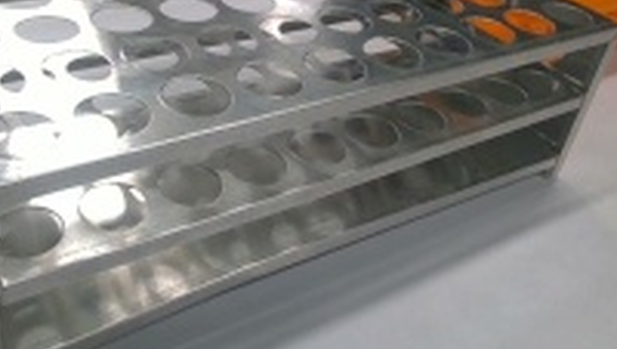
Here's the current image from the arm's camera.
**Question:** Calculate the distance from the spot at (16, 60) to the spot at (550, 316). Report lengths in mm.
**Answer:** Close to 190mm.

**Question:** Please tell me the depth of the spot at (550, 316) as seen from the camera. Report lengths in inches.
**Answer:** Somewhere near 9.4in.

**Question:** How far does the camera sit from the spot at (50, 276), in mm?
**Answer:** Somewhere near 159mm.

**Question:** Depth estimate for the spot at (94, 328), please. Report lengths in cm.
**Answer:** The camera is 18.2cm from the spot at (94, 328).

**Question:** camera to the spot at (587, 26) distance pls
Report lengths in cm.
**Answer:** I'd estimate 26.0cm.

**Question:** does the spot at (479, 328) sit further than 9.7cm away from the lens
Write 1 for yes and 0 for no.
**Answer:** 1

